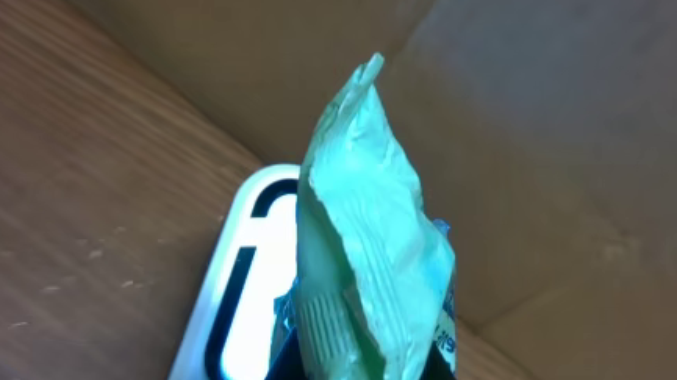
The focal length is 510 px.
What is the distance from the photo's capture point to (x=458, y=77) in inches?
9.33

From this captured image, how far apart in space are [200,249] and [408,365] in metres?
0.222

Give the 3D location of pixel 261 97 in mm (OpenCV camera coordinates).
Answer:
(-46, -56, 310)

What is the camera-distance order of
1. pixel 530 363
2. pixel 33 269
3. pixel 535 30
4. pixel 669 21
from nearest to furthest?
pixel 669 21 < pixel 535 30 < pixel 33 269 < pixel 530 363

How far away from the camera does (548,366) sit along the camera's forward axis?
32.5cm

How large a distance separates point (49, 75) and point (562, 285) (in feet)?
1.026

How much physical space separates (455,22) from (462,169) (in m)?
0.080

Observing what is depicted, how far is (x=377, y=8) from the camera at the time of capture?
0.237 m

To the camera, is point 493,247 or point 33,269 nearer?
point 33,269

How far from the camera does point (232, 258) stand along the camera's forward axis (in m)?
0.193

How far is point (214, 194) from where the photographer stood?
11.69 inches

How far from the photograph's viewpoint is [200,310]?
0.184 metres

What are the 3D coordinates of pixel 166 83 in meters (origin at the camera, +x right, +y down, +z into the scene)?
(-0.107, -0.067, 0.325)

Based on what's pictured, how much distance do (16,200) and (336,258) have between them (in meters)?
0.232

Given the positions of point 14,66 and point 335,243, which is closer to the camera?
point 335,243

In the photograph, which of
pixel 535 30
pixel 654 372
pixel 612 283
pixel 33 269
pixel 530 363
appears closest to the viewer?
pixel 535 30

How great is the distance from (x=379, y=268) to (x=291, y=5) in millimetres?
217

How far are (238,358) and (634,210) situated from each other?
189mm

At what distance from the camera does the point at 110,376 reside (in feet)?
0.745

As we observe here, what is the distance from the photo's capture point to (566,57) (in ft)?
0.673

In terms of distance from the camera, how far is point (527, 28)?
0.207 metres

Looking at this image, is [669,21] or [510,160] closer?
[669,21]

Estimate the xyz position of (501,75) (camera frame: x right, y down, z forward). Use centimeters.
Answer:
(7.5, -5.2, 22.6)
